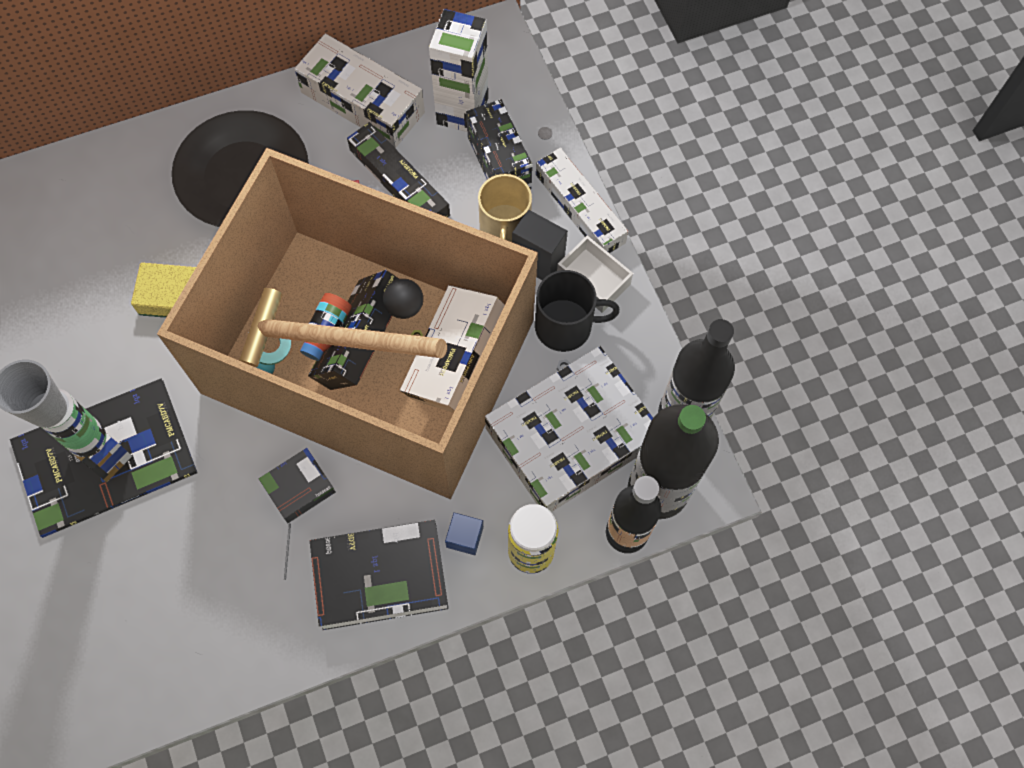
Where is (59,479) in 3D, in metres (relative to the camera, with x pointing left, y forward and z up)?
(0.636, 1.582, -0.134)

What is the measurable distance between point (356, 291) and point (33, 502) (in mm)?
539

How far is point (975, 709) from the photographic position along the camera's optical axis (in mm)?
2287

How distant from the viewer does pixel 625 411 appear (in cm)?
157.2

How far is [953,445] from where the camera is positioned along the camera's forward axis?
2.486m

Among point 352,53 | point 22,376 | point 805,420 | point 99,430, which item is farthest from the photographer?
point 805,420

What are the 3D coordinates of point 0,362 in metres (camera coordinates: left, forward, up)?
(0.752, 1.655, 0.032)

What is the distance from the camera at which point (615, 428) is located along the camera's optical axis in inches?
61.54

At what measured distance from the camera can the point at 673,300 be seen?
8.552ft

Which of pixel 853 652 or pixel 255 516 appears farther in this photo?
pixel 853 652

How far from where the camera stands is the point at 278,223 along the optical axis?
1.647 m

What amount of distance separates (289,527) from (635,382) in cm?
53.7

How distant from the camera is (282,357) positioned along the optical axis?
63.02 inches

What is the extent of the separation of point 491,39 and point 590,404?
680 millimetres

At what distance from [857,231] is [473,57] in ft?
4.506

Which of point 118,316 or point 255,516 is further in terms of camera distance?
point 118,316

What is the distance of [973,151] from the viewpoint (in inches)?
108.40
